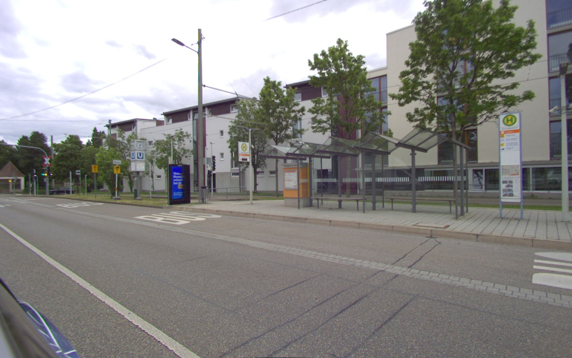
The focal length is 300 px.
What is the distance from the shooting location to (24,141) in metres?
59.4

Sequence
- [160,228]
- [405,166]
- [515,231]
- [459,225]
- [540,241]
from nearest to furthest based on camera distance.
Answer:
[540,241]
[515,231]
[459,225]
[160,228]
[405,166]

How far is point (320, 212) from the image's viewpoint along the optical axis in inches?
460

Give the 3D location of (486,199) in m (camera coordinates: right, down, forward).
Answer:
(12.91, 1.32, 18.71)

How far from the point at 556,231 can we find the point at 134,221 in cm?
1375

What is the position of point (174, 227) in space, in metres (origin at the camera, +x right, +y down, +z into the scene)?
(-3.81, 1.72, 10.55)

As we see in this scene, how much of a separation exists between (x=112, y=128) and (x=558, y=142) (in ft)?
180

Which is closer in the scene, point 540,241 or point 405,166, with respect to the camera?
point 540,241

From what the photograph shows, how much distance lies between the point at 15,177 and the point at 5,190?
4.59m

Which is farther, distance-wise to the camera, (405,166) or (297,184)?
(405,166)

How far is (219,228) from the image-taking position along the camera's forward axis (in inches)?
394

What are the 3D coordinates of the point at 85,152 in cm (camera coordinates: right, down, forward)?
(-3566, -448, 5418)

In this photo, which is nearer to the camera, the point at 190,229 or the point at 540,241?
the point at 540,241

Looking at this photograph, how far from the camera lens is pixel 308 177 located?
13842 millimetres

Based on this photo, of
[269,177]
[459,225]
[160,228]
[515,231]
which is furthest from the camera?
[269,177]

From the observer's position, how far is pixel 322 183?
1421 centimetres

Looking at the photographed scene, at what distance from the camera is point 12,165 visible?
59622 mm

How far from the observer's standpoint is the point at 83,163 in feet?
169

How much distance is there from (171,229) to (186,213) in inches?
170

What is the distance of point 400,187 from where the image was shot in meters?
23.8

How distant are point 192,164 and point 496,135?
3230cm

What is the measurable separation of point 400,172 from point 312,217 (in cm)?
1584

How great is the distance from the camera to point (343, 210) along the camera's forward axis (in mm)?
11987
